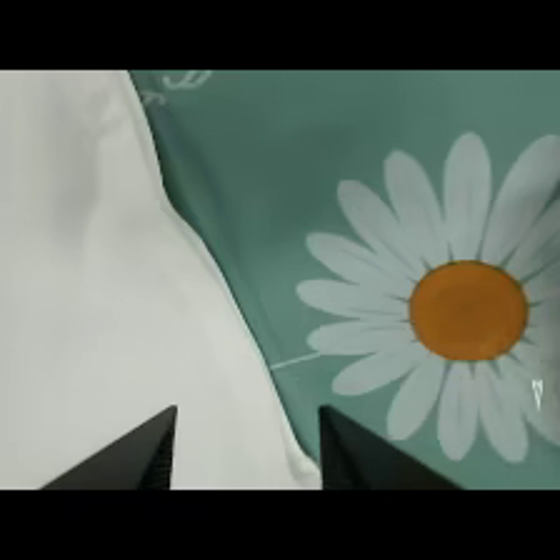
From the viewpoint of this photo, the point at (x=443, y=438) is 9.3 in away.
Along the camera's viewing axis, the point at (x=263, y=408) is 10.5 in out.
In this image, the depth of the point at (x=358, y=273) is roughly 8.8 in.
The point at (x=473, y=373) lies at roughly 8.7 in from the camera.
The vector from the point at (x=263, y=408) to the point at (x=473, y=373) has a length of 3.7 in.
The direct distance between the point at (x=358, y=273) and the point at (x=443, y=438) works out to 3.1 in.
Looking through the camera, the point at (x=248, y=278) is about 9.6 in away.
